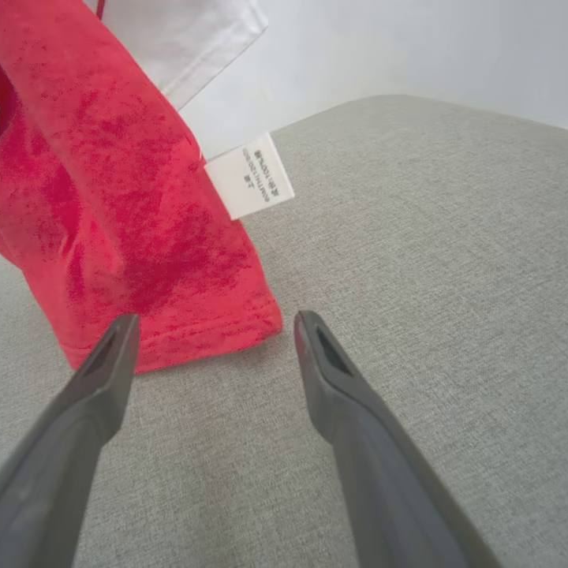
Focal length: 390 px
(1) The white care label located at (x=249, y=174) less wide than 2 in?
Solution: Yes.
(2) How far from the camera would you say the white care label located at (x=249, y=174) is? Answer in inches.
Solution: 6.0 in.
